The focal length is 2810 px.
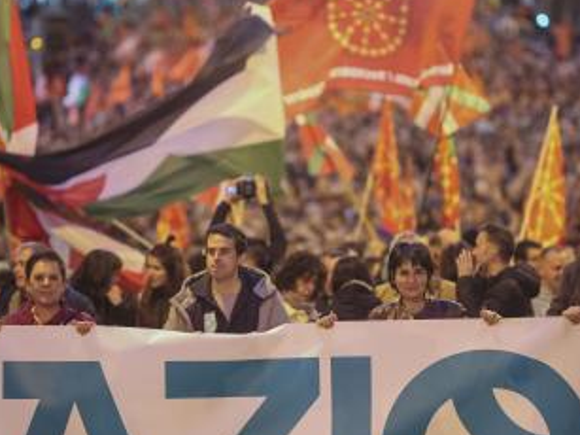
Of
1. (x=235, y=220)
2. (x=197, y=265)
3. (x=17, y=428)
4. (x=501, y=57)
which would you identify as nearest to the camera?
(x=17, y=428)

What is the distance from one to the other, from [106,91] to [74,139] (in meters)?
15.9

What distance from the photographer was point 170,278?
12.6 metres

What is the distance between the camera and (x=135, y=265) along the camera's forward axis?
14961 mm

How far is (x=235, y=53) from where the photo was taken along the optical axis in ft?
49.8

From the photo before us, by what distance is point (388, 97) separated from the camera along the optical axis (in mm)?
19079

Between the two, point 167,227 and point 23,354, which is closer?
point 23,354

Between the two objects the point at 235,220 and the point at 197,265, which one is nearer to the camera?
the point at 197,265

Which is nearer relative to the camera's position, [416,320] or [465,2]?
[416,320]

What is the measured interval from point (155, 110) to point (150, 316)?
2583mm

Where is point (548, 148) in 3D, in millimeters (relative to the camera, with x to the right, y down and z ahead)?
(1698, -452, 18438)

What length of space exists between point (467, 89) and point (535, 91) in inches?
1408

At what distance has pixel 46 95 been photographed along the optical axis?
5472cm

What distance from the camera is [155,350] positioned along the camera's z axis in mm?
9492

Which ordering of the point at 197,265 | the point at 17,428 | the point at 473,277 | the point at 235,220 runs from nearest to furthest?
the point at 17,428, the point at 473,277, the point at 197,265, the point at 235,220

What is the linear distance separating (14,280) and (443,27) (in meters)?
6.86

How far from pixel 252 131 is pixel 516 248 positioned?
1.53 metres

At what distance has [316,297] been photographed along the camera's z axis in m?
12.8

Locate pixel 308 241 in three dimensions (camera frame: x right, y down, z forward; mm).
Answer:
(154, 193, 22937)

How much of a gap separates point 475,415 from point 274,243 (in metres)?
4.63

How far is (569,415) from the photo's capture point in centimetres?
942

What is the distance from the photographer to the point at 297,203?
3200 centimetres

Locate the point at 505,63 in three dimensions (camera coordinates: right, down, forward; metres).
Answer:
(5.15, -3.68, 67.25)
